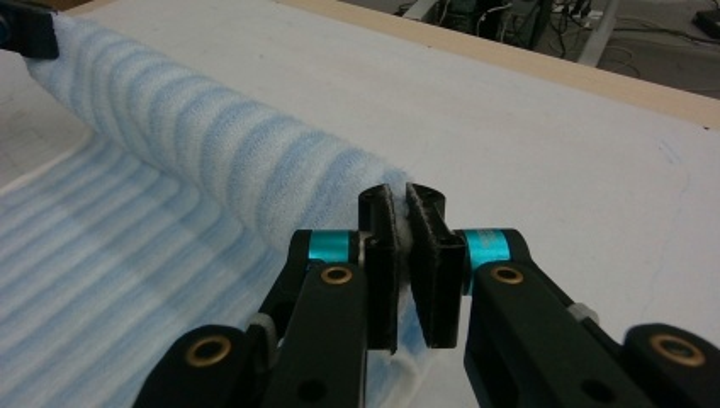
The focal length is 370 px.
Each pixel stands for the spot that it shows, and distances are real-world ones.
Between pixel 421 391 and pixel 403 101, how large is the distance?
193 millimetres

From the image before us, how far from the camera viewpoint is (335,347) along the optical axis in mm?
53

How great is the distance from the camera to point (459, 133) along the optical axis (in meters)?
0.237

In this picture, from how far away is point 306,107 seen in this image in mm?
269

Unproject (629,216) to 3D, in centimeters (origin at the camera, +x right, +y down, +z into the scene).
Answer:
(13.7, 0.6, 18.5)

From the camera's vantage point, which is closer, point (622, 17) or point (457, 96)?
point (457, 96)

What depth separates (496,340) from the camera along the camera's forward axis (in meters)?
0.061

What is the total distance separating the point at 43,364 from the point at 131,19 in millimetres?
394

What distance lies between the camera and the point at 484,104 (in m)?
0.255

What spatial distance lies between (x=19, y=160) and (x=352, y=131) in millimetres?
233

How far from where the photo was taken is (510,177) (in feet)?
0.685

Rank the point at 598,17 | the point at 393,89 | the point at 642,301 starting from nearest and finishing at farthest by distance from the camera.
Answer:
the point at 642,301 → the point at 393,89 → the point at 598,17

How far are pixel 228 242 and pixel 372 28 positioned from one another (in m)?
0.266

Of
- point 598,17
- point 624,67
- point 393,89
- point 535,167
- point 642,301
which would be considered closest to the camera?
point 642,301

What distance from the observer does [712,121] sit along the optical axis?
0.750 feet

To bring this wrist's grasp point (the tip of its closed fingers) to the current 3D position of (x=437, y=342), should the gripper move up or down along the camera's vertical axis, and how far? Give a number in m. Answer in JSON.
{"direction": "down", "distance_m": 0.021}

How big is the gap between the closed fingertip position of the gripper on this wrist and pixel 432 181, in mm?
106

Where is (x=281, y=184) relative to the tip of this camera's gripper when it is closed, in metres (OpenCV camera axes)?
(-0.039, -0.016, 0.029)

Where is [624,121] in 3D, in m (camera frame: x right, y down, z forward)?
(0.169, -0.053, 0.232)

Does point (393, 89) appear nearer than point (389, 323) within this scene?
No

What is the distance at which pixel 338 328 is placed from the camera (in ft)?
0.184

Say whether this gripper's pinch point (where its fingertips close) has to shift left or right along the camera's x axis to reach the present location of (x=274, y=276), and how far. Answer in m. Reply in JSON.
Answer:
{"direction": "left", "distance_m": 0.049}

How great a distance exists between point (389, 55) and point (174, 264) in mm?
235

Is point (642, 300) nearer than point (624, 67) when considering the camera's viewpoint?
Yes

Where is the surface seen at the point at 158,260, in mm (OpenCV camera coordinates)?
(-102, 28, 187)

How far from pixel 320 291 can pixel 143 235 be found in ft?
0.568

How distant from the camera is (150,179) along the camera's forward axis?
0.230 m
